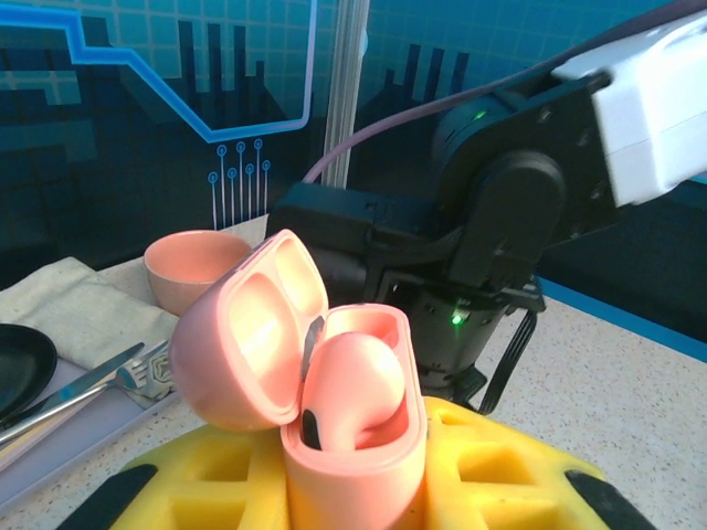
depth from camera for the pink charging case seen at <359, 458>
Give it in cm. The depth is 5.4 centimeters.
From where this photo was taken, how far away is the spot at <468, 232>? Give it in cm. About 16.4 centimeters.
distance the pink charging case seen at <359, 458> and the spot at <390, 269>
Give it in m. Approximately 0.147 meters.
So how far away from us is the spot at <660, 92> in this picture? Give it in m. About 0.148 meters.
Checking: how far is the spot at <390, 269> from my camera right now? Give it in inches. Estimated at 7.8 inches.
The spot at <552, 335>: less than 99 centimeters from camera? Yes
